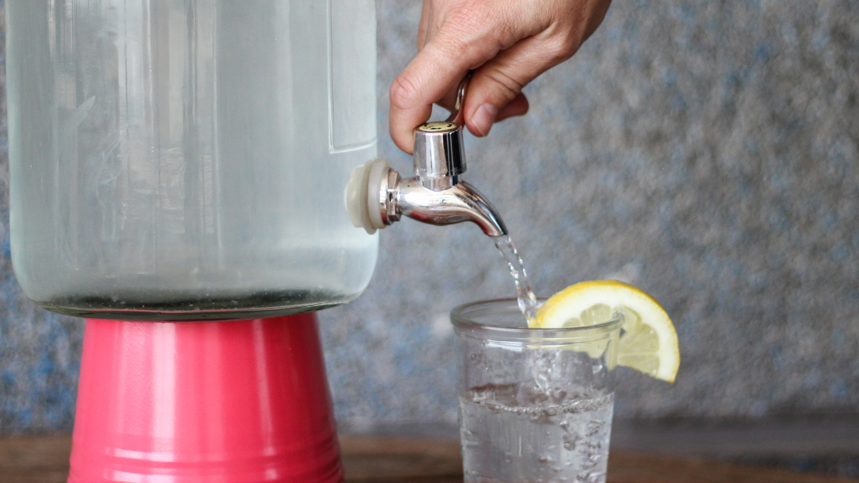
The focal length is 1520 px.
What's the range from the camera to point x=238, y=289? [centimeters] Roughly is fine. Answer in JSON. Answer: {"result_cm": 67}
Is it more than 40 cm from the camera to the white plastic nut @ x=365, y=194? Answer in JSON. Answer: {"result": true}
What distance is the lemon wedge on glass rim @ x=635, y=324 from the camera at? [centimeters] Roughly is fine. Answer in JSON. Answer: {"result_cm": 71}
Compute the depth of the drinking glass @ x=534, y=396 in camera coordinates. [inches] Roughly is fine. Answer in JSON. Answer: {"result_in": 27}
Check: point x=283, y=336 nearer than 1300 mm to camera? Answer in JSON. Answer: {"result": true}
